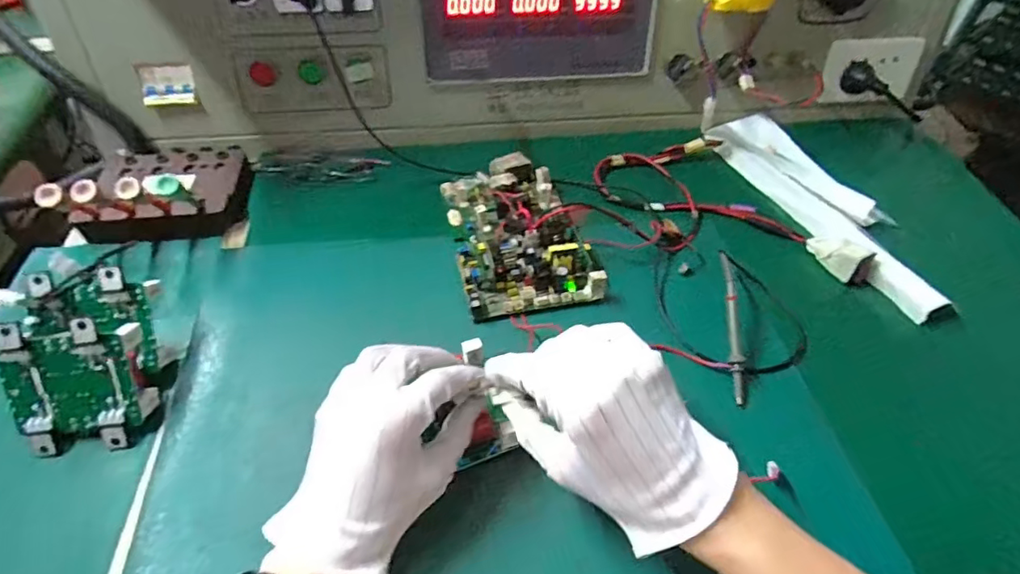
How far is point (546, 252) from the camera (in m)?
0.510
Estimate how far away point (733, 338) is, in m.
0.440
